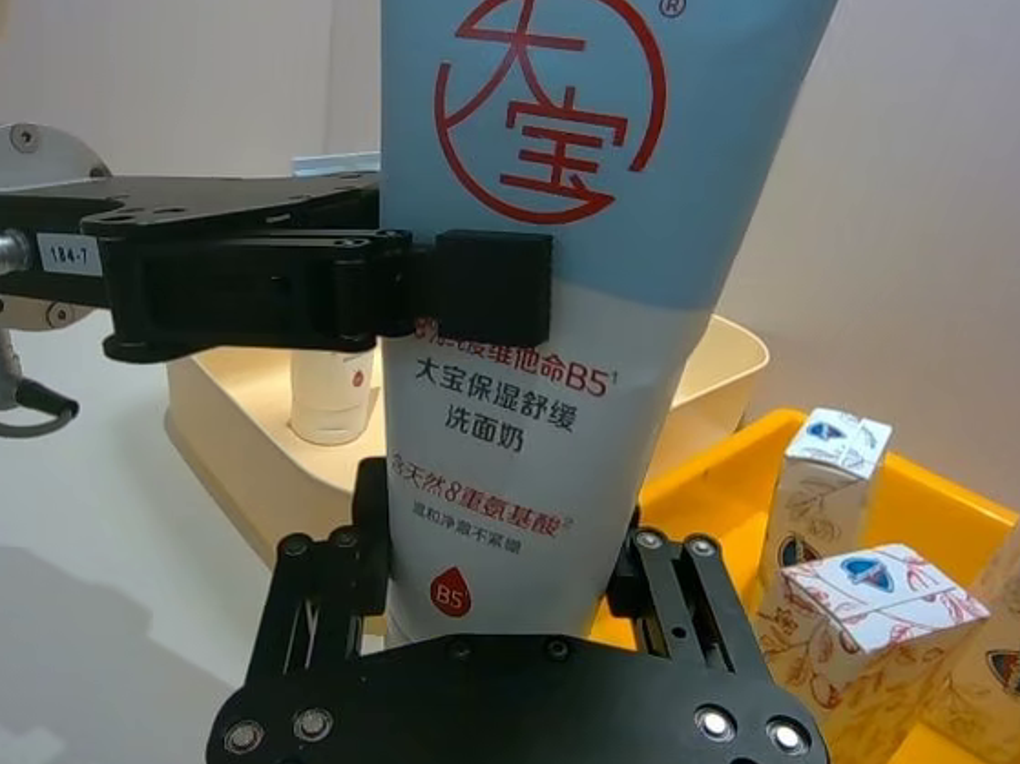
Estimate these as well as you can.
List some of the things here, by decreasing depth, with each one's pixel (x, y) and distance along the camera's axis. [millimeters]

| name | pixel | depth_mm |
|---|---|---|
| beige plastic bin | [228, 409] | 345 |
| small patterned box | [823, 487] | 302 |

